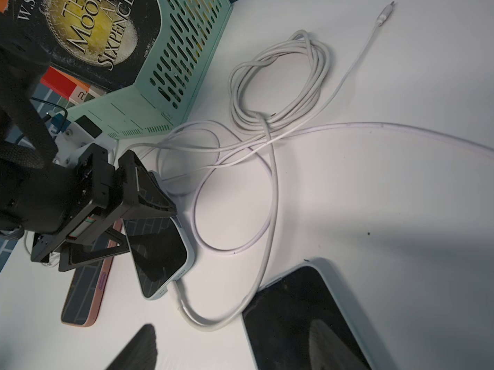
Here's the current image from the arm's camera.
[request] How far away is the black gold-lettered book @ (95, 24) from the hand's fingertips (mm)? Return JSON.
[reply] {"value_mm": 390}
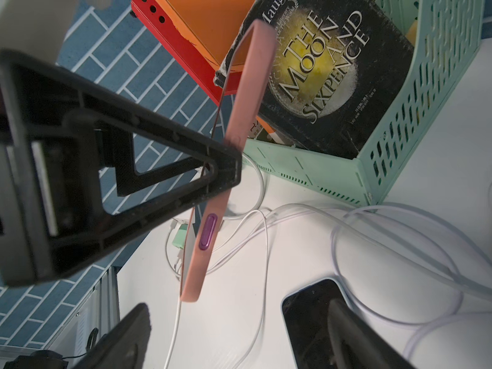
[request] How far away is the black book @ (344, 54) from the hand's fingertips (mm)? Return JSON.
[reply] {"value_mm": 252}
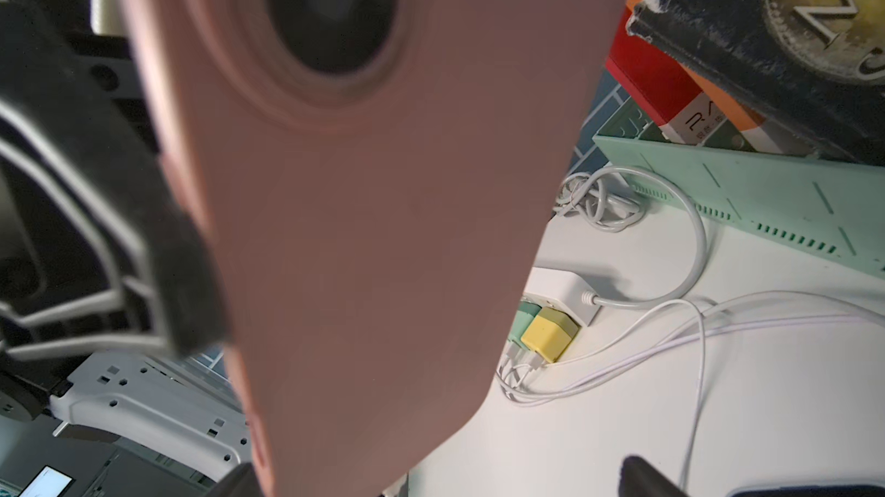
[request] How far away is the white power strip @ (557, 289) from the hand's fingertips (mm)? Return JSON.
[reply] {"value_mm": 292}
